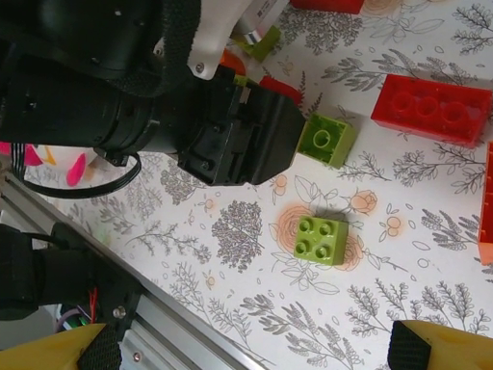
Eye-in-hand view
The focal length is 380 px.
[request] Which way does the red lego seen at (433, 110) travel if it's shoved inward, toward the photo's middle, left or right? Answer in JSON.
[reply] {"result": "left"}
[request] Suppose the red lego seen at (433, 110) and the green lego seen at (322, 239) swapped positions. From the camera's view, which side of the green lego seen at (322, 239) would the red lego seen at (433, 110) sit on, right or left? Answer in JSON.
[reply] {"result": "left"}
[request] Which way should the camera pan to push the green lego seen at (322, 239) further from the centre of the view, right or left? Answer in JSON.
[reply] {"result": "left"}
